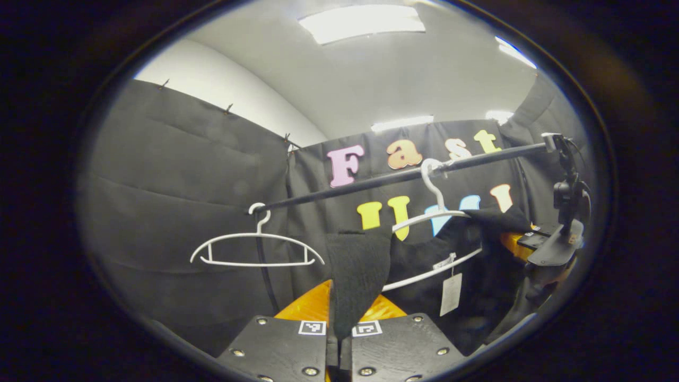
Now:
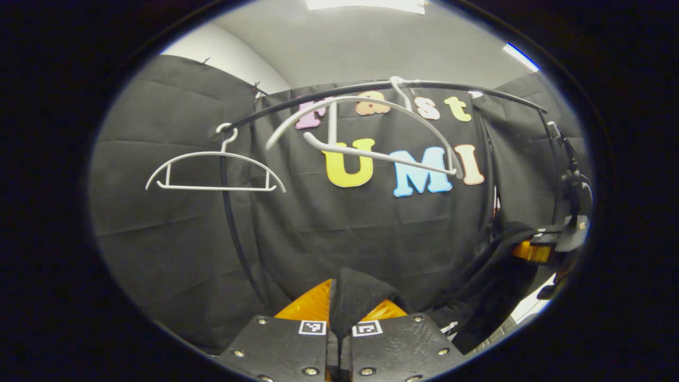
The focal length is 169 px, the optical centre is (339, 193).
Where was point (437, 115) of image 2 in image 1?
[469, 157]
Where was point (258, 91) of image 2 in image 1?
[289, 144]
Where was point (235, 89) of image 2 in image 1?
[266, 142]
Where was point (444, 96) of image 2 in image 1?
[473, 132]
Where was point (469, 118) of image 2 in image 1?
[500, 151]
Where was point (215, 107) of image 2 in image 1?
[247, 164]
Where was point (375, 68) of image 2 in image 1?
[399, 108]
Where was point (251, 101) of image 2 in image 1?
[284, 155]
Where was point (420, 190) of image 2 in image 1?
hidden
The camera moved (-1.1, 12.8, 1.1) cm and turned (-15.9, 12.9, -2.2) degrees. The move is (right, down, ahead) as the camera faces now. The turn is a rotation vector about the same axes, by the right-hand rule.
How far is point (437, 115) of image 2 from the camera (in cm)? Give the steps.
In image 1: (469, 157)
Lens distortion: too large to triangulate
Depth by eye ≈ 90.9 cm
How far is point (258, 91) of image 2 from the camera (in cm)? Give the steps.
In image 1: (289, 144)
Lens distortion: too large to triangulate
Depth by eye ≈ 115.3 cm
